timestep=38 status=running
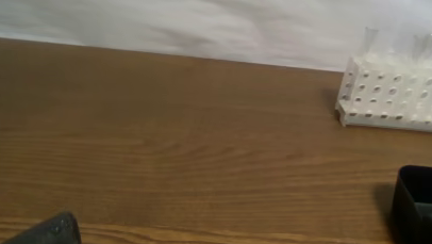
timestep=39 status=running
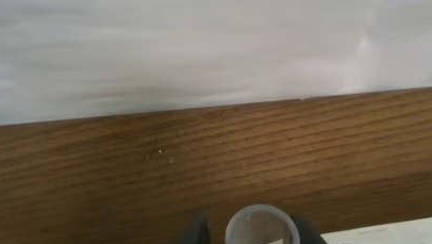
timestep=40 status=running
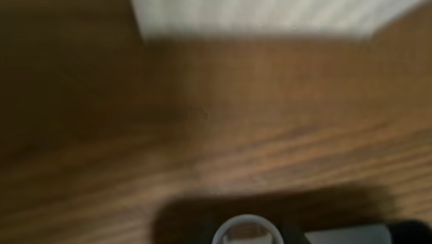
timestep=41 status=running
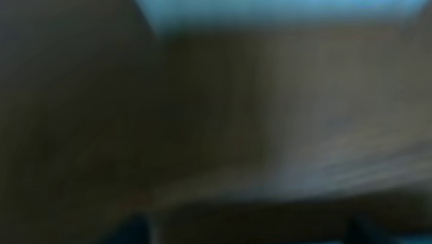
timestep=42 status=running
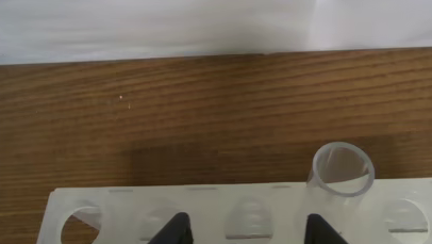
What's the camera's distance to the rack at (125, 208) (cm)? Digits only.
13.5
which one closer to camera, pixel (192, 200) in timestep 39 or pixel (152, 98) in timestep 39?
pixel (192, 200) in timestep 39
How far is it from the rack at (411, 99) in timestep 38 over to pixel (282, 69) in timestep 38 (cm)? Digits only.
23.3
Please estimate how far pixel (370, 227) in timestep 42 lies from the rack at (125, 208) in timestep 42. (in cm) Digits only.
9.1
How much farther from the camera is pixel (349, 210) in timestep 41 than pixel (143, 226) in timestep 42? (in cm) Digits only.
7.0
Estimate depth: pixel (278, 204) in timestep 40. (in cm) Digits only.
25.0
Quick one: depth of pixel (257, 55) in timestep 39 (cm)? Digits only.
24.4
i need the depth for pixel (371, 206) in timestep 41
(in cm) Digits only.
20.1
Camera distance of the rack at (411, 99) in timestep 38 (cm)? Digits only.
44.8
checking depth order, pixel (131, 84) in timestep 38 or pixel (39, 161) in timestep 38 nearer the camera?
pixel (39, 161) in timestep 38
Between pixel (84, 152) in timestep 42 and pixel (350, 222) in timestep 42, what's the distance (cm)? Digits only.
19.4
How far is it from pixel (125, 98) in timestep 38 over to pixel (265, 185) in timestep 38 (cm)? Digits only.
24.1
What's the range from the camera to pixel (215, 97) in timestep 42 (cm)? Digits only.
26.6
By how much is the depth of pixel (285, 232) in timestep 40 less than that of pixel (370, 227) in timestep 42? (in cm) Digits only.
3.7
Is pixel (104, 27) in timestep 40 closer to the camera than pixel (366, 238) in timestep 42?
No
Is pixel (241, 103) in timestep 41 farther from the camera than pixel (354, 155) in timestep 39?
No
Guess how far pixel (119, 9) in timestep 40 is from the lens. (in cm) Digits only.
25.4
